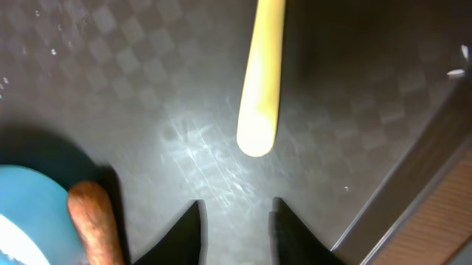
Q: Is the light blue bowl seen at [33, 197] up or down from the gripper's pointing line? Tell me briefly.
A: It's down.
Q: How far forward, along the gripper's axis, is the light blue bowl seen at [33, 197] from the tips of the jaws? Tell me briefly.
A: The light blue bowl: 5.5 cm.
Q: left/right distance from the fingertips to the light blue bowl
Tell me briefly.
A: Should be 13.6 cm to the left.
